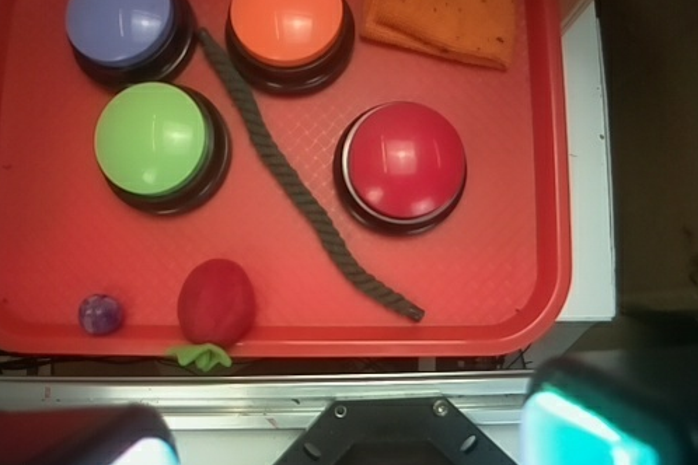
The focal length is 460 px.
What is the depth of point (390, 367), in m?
0.305
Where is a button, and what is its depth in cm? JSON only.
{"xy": [126, 16], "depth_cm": 28.6}
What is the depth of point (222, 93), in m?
0.313
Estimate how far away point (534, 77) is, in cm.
32.4
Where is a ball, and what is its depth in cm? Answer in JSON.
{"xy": [101, 315], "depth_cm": 28.1}
